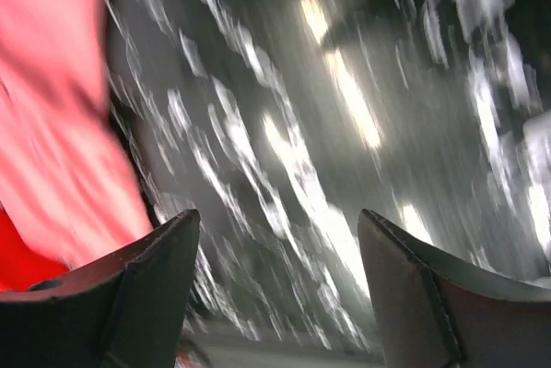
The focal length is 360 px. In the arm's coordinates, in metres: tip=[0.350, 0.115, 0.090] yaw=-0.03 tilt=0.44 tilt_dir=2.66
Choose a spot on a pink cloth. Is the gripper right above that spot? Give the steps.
Pink cloth: at (58, 170)
Where the gripper would land: (333, 124)
Gap right in the picture ≈ -0.260 m
Gap up in the picture ≈ -0.103 m
Picture right, in the arm's axes = (cos(yaw), sin(yaw)) = (cos(-0.03), sin(-0.03)) = (1.000, -0.030)
Picture up, in the arm's axes = (-sin(yaw), cos(yaw)) = (0.030, 1.000)
Move = gap right × picture right + gap up × picture up = -0.260 × (1.000, -0.030) + (-0.103) × (0.030, 1.000) = (-0.263, -0.095) m
New position = tip + move = (0.350, 0.115) + (-0.263, -0.095) = (0.087, 0.020) m
Distance to move = √((-0.263)² + (-0.095)²) = 0.280 m
Lined up (within 0.02 m)? 0.280 ≥ 0.02, so no
